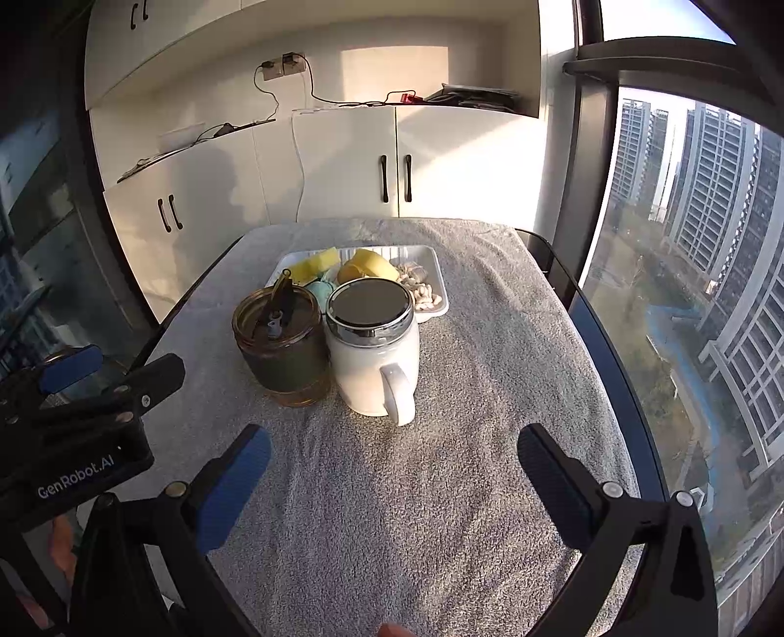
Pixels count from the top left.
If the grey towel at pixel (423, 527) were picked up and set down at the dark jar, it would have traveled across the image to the left.
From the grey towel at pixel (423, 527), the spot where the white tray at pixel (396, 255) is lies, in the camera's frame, 2.0 centimeters left, 30.8 centimeters up and 29.2 centimeters forward.
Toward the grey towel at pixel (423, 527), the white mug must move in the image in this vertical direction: down.
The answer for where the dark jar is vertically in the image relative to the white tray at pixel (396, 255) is down.
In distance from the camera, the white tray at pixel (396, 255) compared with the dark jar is farther.
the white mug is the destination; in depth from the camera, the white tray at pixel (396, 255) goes closer
